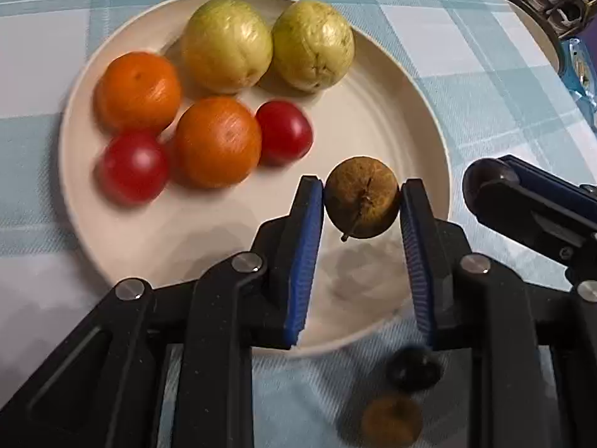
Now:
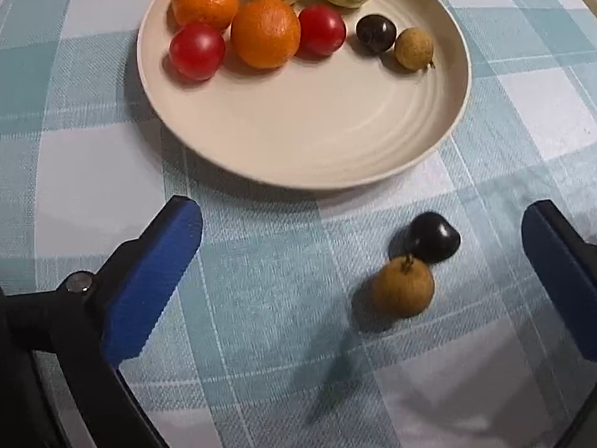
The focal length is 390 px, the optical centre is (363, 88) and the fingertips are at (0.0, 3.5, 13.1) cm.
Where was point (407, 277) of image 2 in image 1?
[400, 422]
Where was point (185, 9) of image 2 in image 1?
[116, 106]
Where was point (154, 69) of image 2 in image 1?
[82, 182]
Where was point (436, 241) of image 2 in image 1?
[422, 373]
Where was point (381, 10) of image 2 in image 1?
[347, 90]
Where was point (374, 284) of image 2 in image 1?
[365, 423]
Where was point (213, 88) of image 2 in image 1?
[155, 209]
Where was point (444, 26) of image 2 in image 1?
[417, 114]
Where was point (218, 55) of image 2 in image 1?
[160, 175]
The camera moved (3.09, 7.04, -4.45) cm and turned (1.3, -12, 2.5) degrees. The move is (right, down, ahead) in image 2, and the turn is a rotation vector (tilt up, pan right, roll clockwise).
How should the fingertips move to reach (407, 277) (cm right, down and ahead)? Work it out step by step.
Same point in image 1: (400, 422)
Lens distortion: too large to triangulate
Depth by eye ≈ 16.8 cm
Right of the camera ≈ 2.1 cm
Down from the camera ≈ 9.0 cm
From the fingertips = (right, down, depth) - fingertips = (2.1, 9.0, 16.8) - (0.0, 3.5, 13.1) = (2.1, 5.5, 3.7) cm
Is that point where the fingertips would close? no
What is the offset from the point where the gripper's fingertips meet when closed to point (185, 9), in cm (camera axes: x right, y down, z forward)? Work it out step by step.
Same point in image 1: (116, 106)
Lens distortion: too large to triangulate
Depth by eye ≈ 23.4 cm
Right of the camera ≈ -11.7 cm
Down from the camera ≈ -5.2 cm
From the fingertips = (right, down, depth) - fingertips = (-11.7, -5.2, 23.4) - (0.0, 3.5, 13.1) = (-11.7, -8.7, 10.3) cm
Is that point where the fingertips would close? no
